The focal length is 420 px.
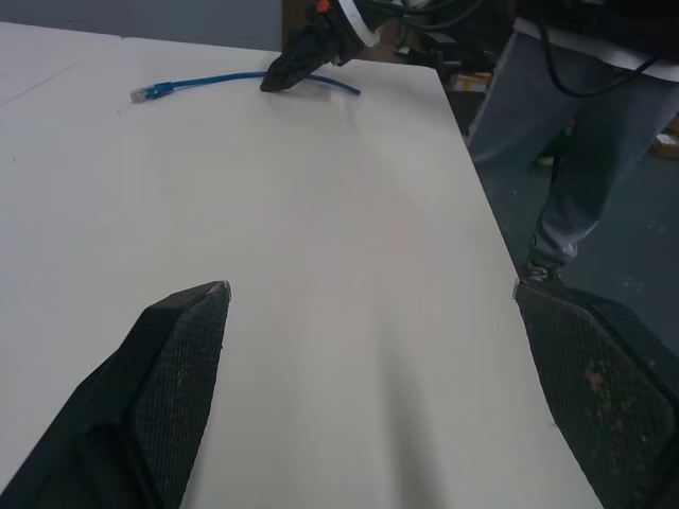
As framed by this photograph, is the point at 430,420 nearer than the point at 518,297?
No

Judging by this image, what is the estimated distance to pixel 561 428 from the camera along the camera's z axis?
8.1 cm

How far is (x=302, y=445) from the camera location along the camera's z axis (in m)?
0.16

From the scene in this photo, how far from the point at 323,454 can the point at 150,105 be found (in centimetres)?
36.0

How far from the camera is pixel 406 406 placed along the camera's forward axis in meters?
0.18

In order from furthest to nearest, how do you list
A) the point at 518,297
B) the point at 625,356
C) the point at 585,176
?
the point at 585,176 → the point at 518,297 → the point at 625,356

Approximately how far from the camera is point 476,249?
273mm

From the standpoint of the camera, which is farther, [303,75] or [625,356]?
[303,75]

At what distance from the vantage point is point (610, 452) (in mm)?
67

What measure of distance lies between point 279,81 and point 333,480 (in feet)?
1.20

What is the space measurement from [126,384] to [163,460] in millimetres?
15

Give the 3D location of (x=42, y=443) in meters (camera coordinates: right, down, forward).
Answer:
(-0.040, 0.025, 0.055)

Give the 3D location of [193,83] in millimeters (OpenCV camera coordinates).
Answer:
(-150, -180, 428)

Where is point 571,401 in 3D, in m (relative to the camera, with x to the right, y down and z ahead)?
(0.043, 0.027, 0.077)

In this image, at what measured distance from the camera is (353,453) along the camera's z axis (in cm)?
16.4

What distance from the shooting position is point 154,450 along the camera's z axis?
6.2 centimetres

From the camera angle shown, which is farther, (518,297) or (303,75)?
(303,75)

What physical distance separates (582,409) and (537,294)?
0.03m

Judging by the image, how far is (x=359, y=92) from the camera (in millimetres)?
461

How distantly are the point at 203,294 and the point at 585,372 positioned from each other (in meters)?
0.07

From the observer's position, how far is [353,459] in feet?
0.53

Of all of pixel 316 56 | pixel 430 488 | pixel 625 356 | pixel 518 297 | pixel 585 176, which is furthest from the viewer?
pixel 585 176

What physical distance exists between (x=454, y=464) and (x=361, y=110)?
35.4 centimetres
